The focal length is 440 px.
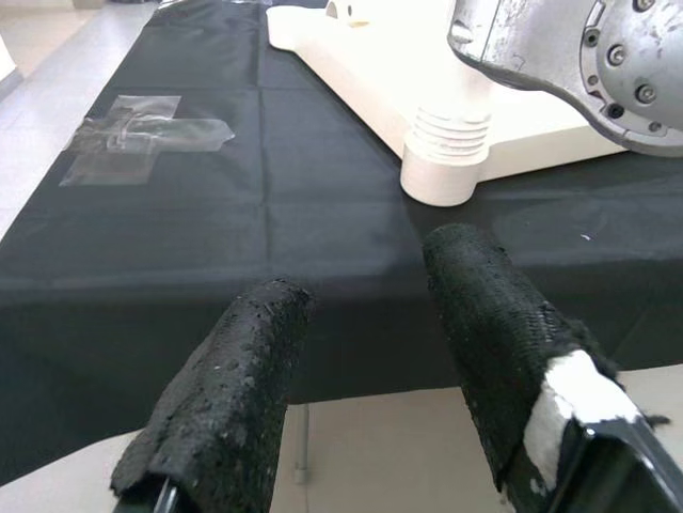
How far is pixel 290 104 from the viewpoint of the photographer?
1.384 feet

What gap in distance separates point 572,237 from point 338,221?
0.161m

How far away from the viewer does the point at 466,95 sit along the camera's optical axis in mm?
255

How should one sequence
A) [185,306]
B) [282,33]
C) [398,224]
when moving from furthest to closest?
[282,33]
[398,224]
[185,306]

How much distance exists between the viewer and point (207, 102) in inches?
16.33

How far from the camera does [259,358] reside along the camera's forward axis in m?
0.068

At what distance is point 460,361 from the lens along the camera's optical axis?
8.2cm

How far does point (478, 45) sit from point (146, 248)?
0.683 ft

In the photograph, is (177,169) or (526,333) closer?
(526,333)

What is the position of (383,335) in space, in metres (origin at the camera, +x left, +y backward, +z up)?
(-0.030, -0.264, -0.045)

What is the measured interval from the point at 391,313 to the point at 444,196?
0.099 m

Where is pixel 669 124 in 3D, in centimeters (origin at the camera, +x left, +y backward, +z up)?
(-11.1, -14.0, 4.5)

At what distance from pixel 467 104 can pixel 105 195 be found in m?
0.245

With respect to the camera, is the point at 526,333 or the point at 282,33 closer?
the point at 526,333

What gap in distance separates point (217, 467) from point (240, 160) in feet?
1.010

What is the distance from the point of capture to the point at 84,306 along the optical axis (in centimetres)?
23.2

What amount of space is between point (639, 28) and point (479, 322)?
0.128 metres

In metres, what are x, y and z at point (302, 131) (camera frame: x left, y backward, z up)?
(0.027, -0.382, 0.113)

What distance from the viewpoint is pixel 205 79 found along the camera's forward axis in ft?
1.488

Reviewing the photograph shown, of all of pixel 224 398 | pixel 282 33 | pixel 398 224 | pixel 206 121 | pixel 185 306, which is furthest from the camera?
pixel 282 33

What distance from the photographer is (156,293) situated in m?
0.237

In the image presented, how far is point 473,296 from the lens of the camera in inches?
2.98

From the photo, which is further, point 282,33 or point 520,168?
point 282,33
